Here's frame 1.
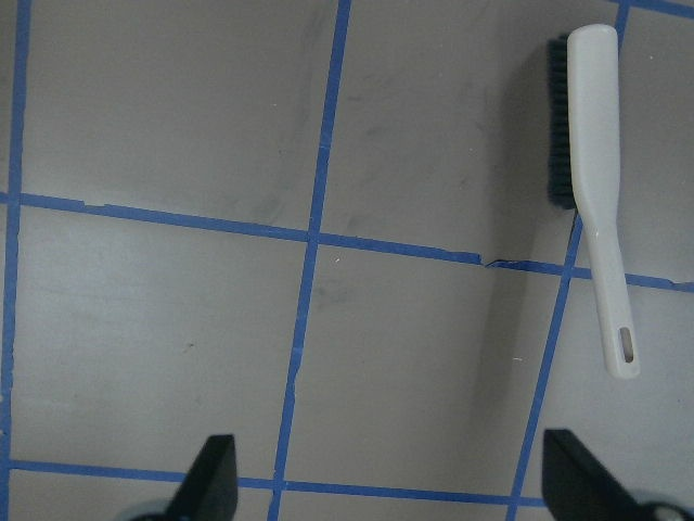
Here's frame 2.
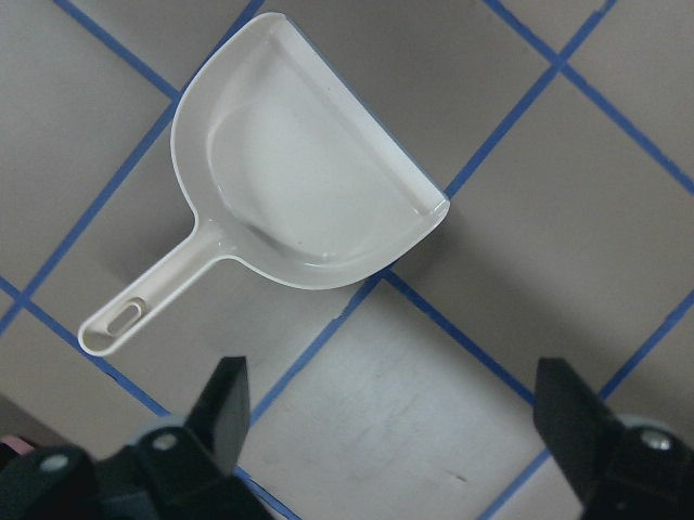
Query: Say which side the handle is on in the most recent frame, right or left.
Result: left
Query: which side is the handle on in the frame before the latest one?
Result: right
